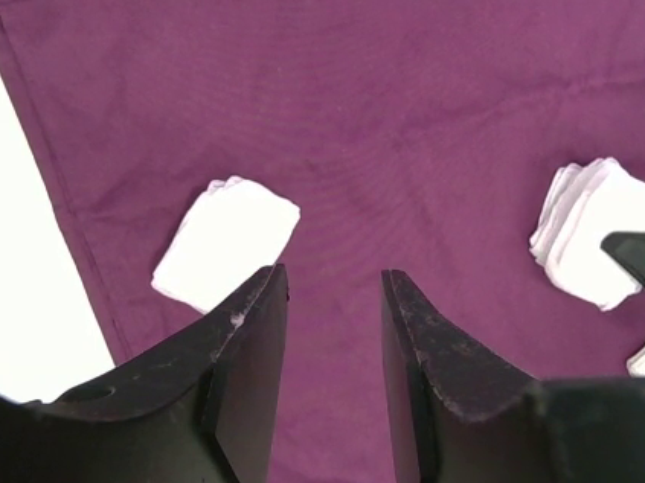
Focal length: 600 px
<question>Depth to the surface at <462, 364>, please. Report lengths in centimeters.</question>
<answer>Roughly 8.4 cm.</answer>
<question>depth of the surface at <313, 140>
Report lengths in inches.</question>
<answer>Roughly 13.1 in.</answer>
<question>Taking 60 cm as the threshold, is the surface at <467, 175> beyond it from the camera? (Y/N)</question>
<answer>N.</answer>
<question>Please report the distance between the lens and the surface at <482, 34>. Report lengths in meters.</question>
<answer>Roughly 0.344 m.</answer>
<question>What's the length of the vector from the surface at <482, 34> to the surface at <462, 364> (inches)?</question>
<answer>Roughly 12.0 in.</answer>
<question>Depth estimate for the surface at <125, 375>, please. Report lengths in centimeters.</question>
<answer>Roughly 8.4 cm.</answer>
